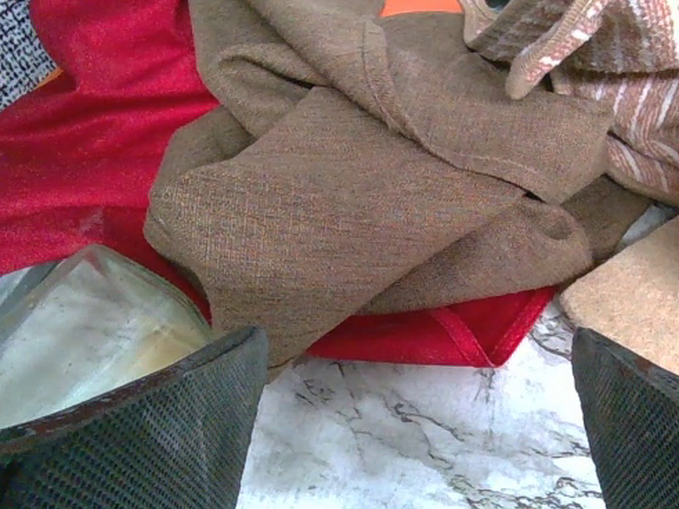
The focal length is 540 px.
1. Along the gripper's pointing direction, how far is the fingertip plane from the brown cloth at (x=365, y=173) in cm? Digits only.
8.0
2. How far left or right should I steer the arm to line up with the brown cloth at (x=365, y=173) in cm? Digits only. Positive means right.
-1.6
